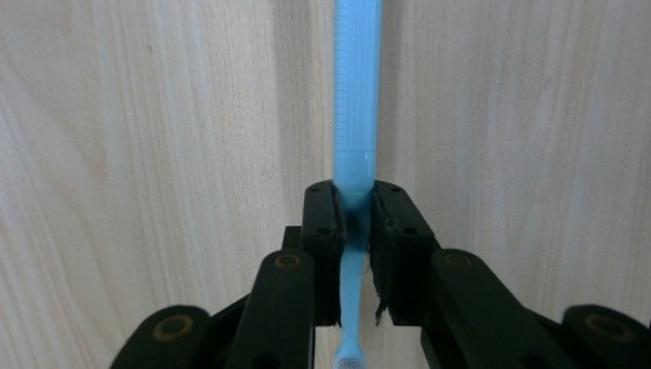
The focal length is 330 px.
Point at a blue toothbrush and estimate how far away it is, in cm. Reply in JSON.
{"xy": [356, 116], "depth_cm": 8.0}
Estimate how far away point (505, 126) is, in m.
0.134
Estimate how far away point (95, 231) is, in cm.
14.8
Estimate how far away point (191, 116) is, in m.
0.134
